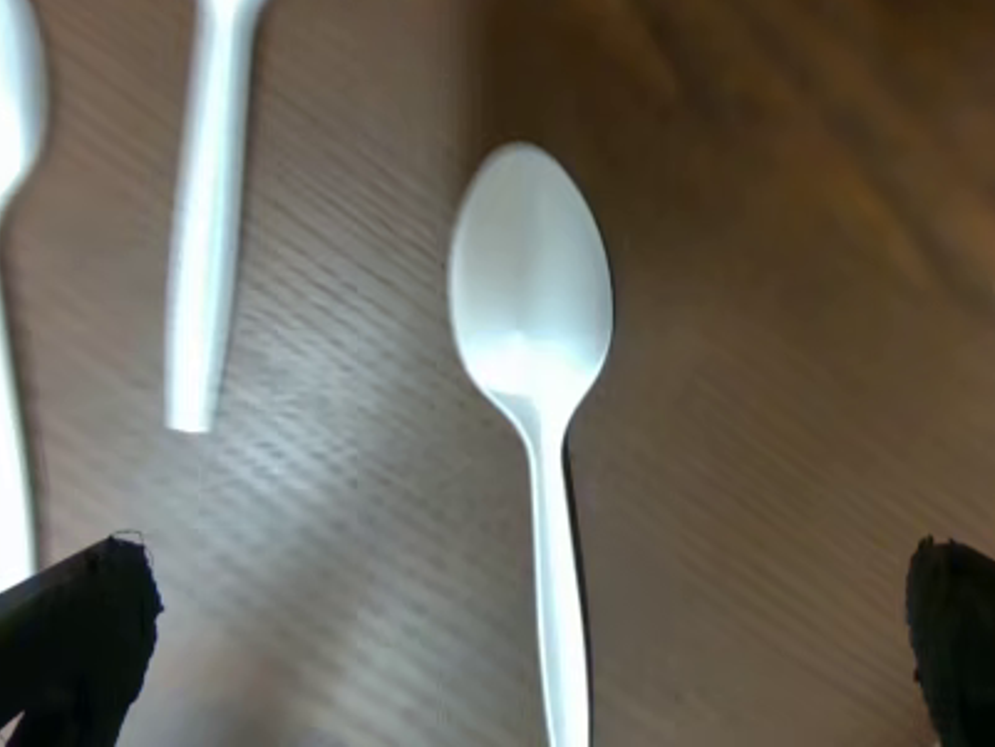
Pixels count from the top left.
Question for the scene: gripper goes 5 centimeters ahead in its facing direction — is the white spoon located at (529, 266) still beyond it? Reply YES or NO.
YES
